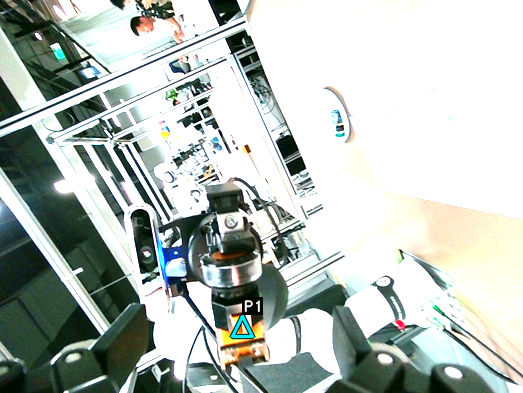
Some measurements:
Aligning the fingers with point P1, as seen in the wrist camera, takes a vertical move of 2.6 cm down.
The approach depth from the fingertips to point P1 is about 3.4 cm.
